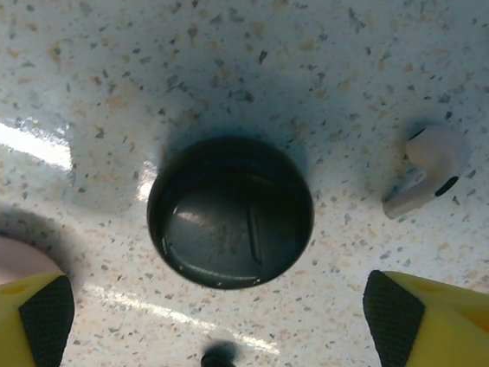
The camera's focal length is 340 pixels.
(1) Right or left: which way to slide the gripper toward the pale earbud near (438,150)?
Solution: right
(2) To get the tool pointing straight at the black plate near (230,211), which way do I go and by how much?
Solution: right: 0.3 centimeters, then up: 1.9 centimeters
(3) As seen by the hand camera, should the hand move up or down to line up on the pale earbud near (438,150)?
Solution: up
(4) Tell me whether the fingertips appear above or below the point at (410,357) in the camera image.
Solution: above
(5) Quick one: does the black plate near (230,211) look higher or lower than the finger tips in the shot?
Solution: higher
